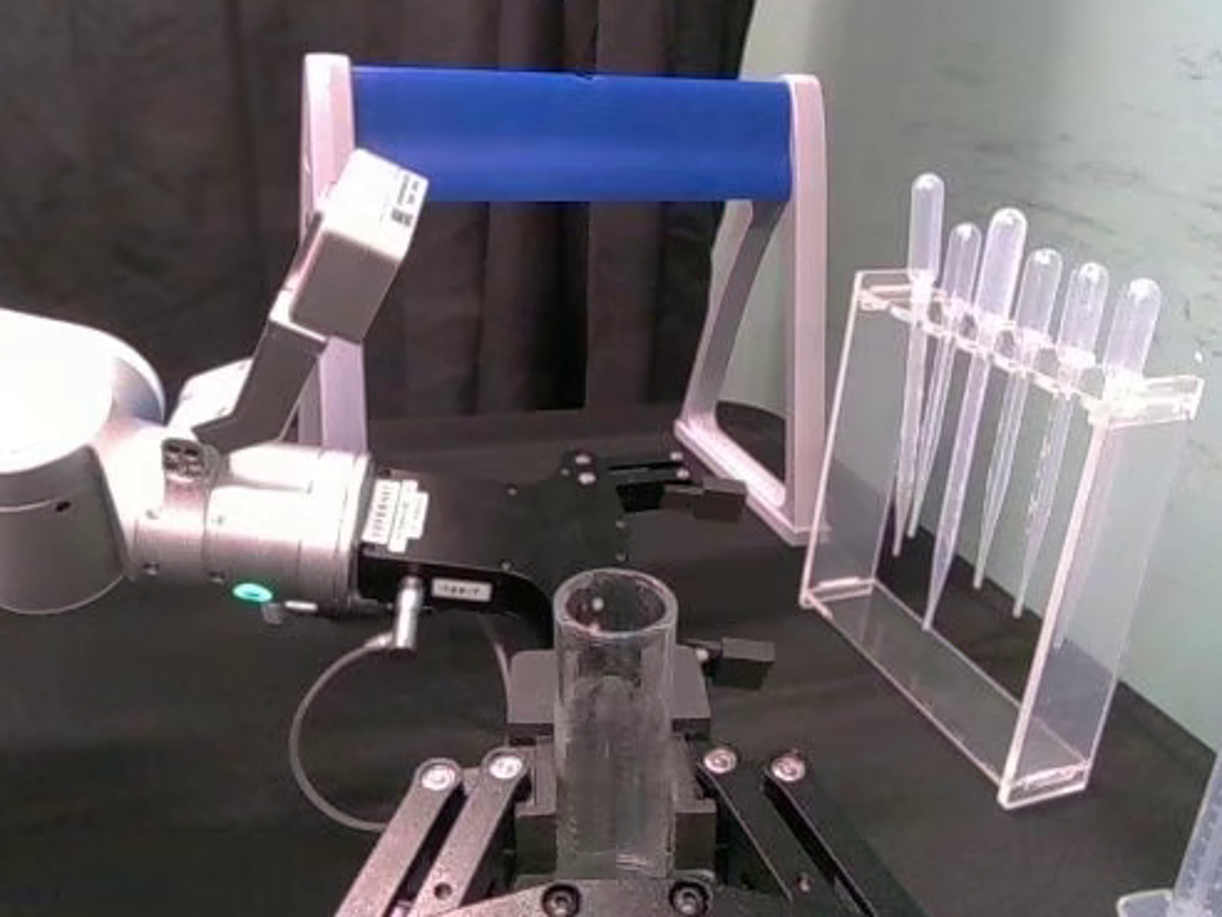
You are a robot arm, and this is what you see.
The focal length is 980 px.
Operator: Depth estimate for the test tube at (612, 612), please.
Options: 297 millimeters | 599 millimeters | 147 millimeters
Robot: 147 millimeters
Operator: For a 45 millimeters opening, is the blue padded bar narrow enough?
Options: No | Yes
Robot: No
